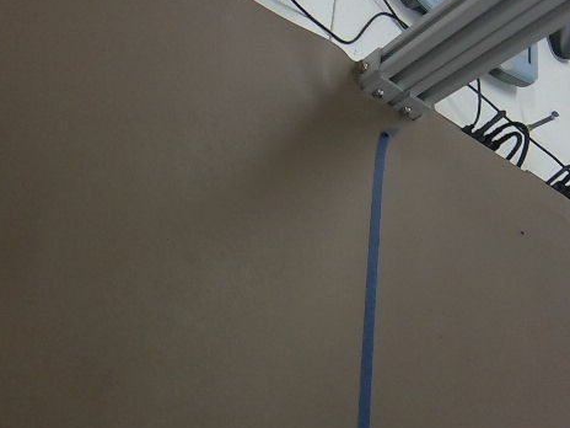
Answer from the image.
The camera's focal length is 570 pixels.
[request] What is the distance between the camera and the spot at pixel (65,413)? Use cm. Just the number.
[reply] 27.0
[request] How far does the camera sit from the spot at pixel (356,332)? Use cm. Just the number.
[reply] 39.8
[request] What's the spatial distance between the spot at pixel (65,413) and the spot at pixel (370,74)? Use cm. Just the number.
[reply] 34.5
